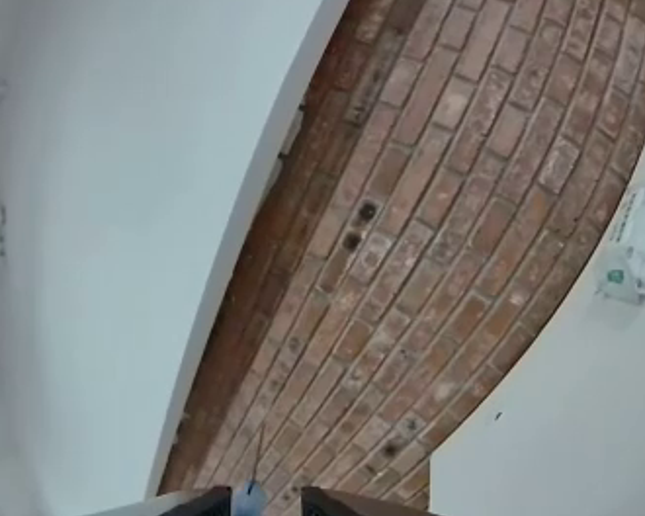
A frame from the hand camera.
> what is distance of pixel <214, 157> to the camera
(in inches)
approximately 23.5 in
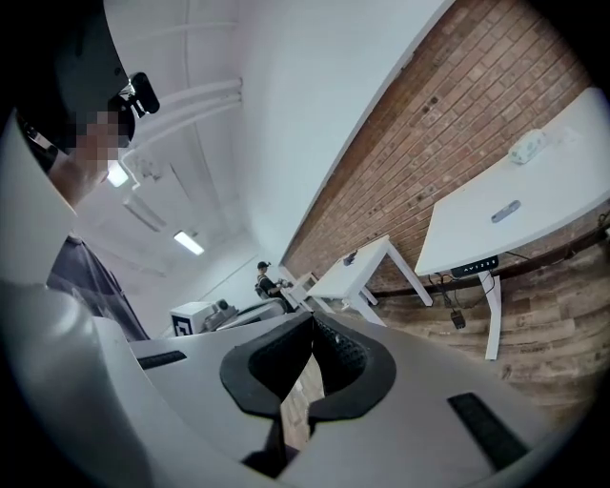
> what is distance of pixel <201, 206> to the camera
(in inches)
approximately 94.6 in
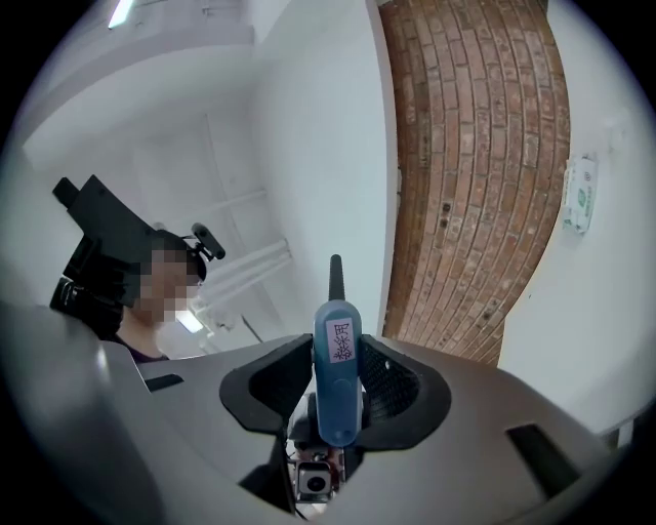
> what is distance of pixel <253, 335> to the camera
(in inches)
approximately 76.6 in
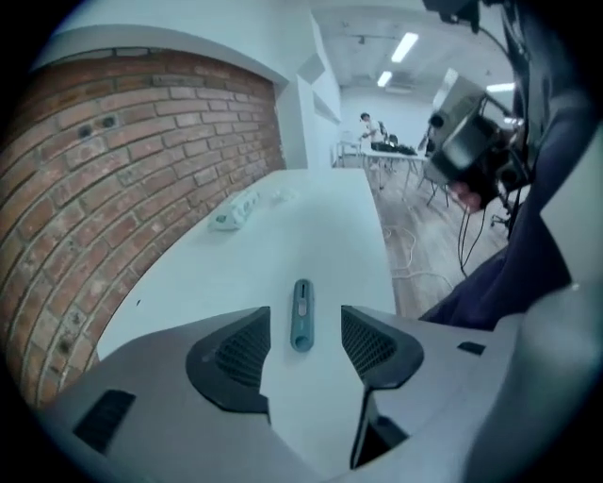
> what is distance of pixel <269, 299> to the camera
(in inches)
approximately 8.2 in
